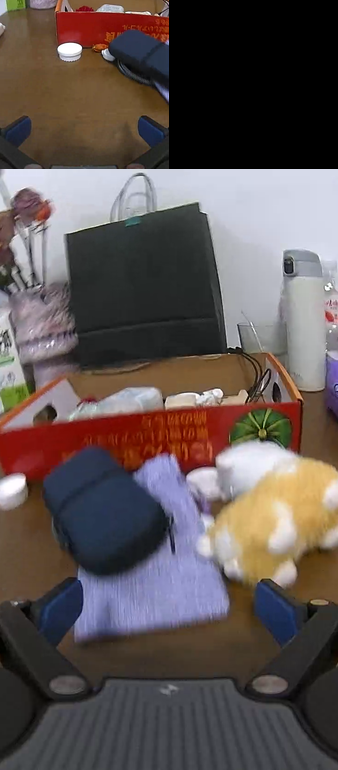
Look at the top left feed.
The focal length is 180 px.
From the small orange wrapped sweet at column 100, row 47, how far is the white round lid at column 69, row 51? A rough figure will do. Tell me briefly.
~6 centimetres

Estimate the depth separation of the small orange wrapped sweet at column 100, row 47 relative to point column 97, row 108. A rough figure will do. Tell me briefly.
9 centimetres farther.

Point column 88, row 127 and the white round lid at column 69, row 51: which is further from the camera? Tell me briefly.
The white round lid at column 69, row 51, it's more distant.

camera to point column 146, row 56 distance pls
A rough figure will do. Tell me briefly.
Somewhere near 23 centimetres.

